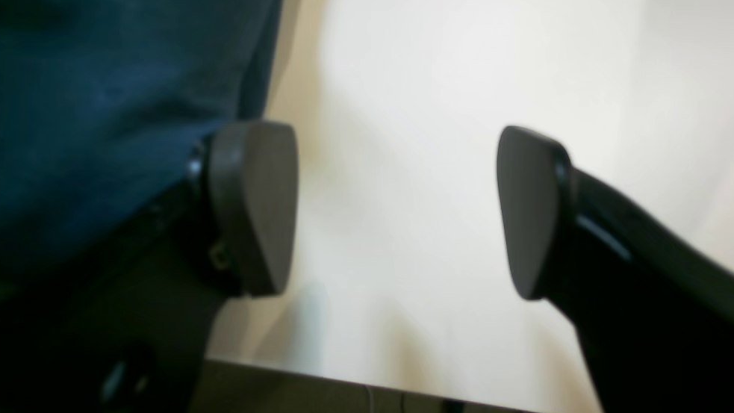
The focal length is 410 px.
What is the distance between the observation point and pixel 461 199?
0.202 metres

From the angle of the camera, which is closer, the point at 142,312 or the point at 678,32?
the point at 142,312

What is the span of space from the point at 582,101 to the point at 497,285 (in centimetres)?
11.1

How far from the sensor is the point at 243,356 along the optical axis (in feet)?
0.598

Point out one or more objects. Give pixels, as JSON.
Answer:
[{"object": "shirt", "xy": [67, 65]}]

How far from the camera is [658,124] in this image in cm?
22.3

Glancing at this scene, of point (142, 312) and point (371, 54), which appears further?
point (371, 54)

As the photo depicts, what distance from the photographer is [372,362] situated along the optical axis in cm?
19.1

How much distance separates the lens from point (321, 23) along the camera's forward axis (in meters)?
0.191

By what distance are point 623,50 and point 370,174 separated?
165 mm

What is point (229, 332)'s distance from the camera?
18.1cm

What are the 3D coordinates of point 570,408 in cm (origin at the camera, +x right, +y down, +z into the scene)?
(10.5, 10.3, 20.8)

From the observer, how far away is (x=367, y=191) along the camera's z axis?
0.635ft

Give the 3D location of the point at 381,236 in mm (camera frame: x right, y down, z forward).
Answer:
(7, 14, 194)

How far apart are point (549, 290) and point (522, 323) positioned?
132 mm

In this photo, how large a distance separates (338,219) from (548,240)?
123 millimetres

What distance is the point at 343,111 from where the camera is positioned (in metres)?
0.192
